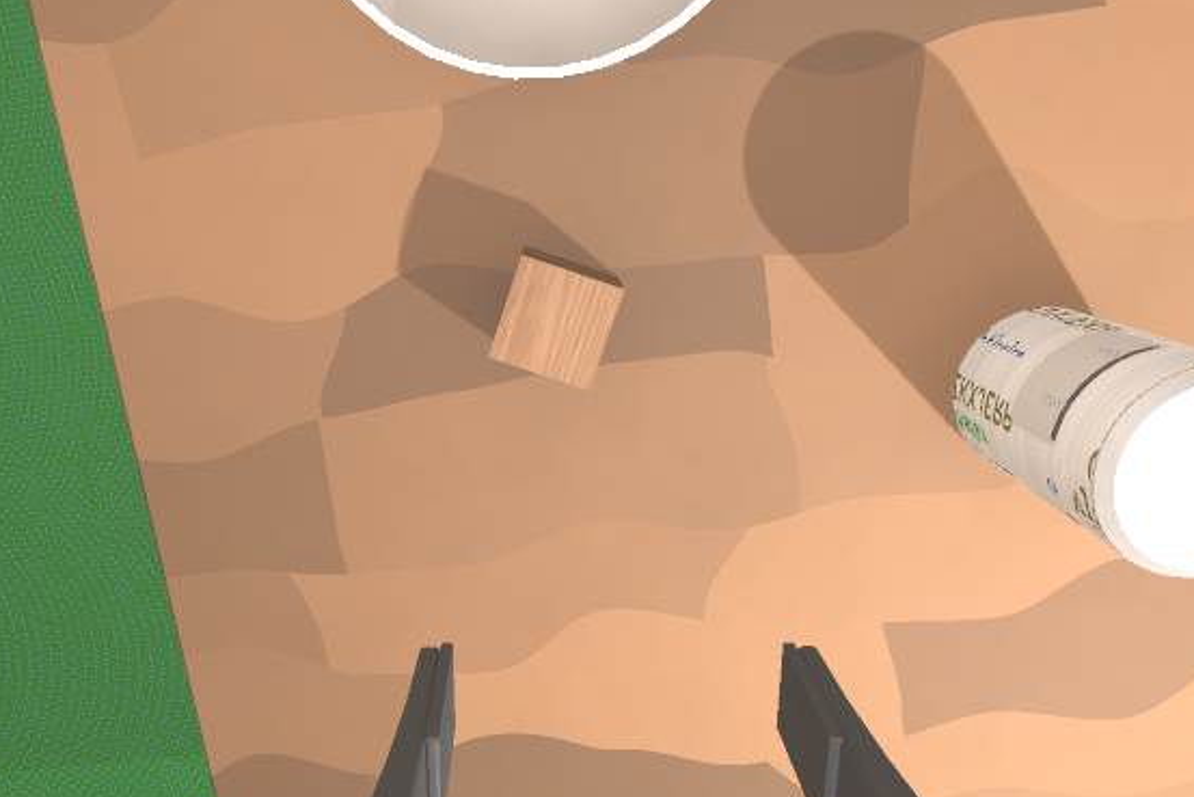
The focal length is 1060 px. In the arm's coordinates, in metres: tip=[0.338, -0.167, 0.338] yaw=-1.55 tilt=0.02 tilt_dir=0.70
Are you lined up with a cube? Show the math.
Cube: pixel (555, 318)
Going straight down, the gripper lands at: (570, 327)
Error right in the image ≈ -0.005 m
Error up in the image ≈ 0.003 m
Image right, in the arm's axes = (cos(yaw), sin(yaw)) = (cos(-1.55), sin(-1.55)) = (0.021, -1.000)
Image up, in the arm's axes = (-sin(yaw), cos(yaw)) = (1.000, 0.021)
Move = error right * image right + error up * image up = -0.005 * (0.021, -1.000) + 0.003 * (1.000, 0.021) = (0.003, 0.005) m
Goal = tip + move = (0.338, -0.167) + (0.003, 0.005) = (0.341, -0.162) m
Length of the move = sqrt(0.003^2 + 0.005^2) = 0.006 m
Lined up (within 0.02 m)? 0.006 < 0.02, so yes
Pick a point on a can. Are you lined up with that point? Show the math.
Can: pixel (1143, 437)
Going straight down, the gripper lands at: (570, 327)
Error right in the image ≈ 0.164 m
Error up in the image ≈ -0.018 m
Image right, in the arm's axes = (cos(yaw), sin(yaw)) = (cos(-1.55), sin(-1.55)) = (0.021, -1.000)
Image up, in the arm's axes = (-sin(yaw), cos(yaw)) = (1.000, 0.021)
Move = error right * image right + error up * image up = 0.164 * (0.021, -1.000) + (-0.018) * (1.000, 0.021) = (-0.015, -0.164) m
Goal = tip + move = (0.338, -0.167) + (-0.015, -0.164) = (0.323, -0.331) m
Length of the move = sqrt((-0.015)^2 + (-0.164)^2) = 0.165 m
Lined up (within 0.02 m)? 0.165 >= 0.02, so no
